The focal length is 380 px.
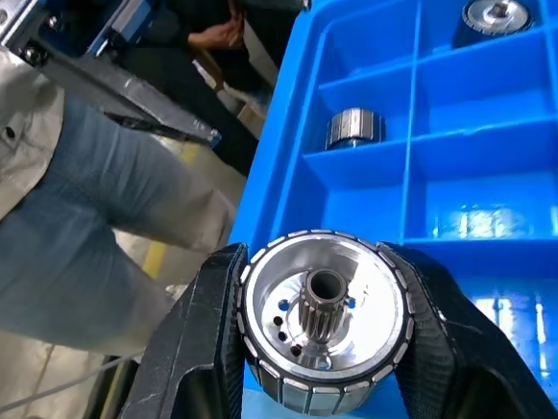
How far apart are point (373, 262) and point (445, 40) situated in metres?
0.189

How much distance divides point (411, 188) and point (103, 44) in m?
0.138

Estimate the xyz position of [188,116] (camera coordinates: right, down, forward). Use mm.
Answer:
(-32, -33, 135)

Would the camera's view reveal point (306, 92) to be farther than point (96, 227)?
No

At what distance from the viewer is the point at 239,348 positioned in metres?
0.075

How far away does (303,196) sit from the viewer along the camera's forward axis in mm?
189

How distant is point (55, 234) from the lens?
0.402 metres

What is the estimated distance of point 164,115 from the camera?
0.435 feet

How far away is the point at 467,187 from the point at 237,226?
0.108 metres

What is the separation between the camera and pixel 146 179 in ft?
1.715

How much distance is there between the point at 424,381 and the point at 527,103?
16.6 centimetres

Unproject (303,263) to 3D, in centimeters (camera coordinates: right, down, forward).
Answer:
(0.6, 1.3, 8.9)

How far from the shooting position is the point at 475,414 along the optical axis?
61mm

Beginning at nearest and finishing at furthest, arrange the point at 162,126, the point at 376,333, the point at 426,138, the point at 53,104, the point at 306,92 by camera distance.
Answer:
the point at 376,333
the point at 162,126
the point at 426,138
the point at 306,92
the point at 53,104

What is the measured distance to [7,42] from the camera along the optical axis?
12.5 centimetres

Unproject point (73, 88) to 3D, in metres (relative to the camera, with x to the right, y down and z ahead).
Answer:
(-0.077, -0.045, 0.139)

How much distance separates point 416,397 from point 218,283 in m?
0.045

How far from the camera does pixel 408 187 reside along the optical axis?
162 mm

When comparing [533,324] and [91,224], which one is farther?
[91,224]

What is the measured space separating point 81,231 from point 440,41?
0.405 m

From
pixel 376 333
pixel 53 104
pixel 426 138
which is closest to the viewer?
pixel 376 333

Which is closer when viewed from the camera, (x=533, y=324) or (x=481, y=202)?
(x=533, y=324)

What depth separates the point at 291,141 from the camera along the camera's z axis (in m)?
0.193
